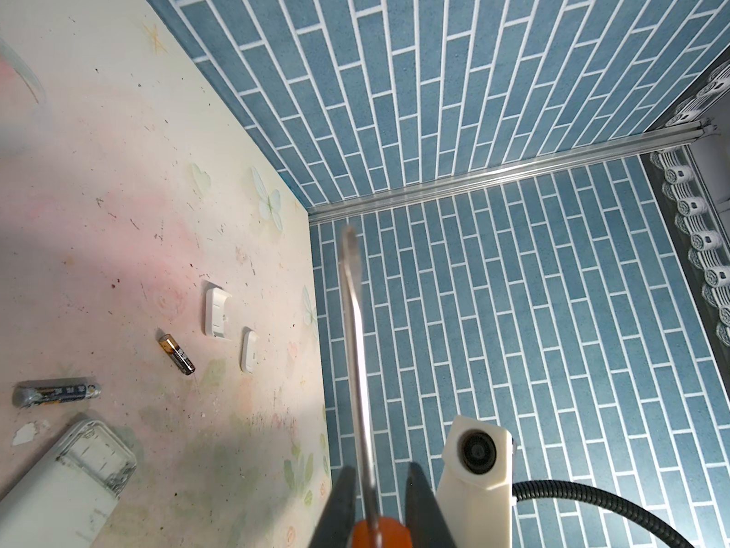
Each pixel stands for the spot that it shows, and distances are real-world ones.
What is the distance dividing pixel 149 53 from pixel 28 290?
272 millimetres

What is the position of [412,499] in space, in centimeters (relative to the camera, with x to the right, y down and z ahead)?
(1.2, 5.3, 7.2)

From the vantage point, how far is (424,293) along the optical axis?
757mm

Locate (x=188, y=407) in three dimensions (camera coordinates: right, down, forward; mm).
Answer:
(-173, 124, 302)

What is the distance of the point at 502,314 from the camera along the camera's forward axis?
705 mm

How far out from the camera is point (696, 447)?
1.843 ft

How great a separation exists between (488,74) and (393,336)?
0.522 m

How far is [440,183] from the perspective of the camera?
2.613ft

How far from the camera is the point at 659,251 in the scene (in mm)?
667

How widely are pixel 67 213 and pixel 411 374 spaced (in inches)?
25.17

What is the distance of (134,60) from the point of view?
1.095ft

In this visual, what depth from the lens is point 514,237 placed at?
74.1 cm

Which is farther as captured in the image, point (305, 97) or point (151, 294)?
point (305, 97)

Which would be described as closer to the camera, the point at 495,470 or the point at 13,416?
the point at 495,470

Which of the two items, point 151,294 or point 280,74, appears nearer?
point 151,294

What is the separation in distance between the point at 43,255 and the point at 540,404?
78.7 cm

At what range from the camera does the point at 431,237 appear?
0.787 meters

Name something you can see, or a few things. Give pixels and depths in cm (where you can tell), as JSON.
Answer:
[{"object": "small white cover", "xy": [248, 351], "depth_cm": 41.6}, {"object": "screwdriver", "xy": [354, 332]}, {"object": "table", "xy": [93, 213], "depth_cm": 25.4}, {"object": "open remote", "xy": [45, 484], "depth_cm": 17.2}, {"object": "large white cover", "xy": [216, 314], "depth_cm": 36.6}]
